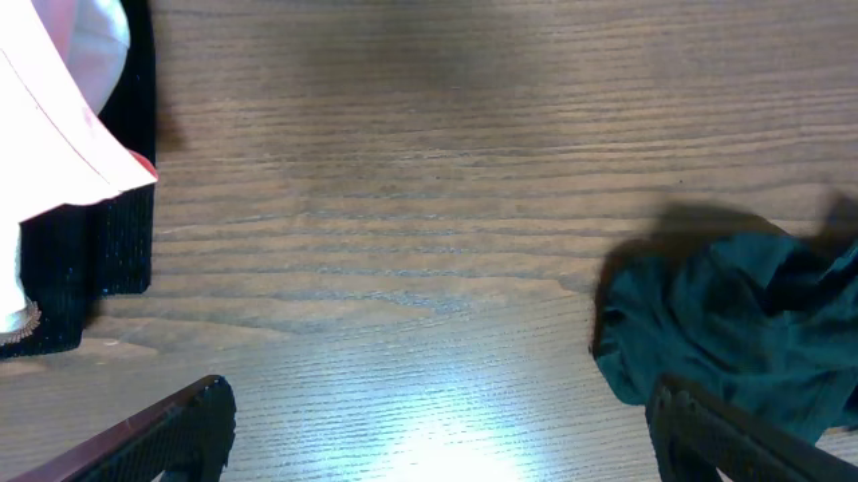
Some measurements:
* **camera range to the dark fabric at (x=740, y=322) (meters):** 0.261
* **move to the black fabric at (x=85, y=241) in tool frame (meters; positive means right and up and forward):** [-0.178, -0.025, 0.128]
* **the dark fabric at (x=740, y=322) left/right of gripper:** right
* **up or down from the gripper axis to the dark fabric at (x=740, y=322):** down
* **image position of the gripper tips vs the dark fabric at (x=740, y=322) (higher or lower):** lower
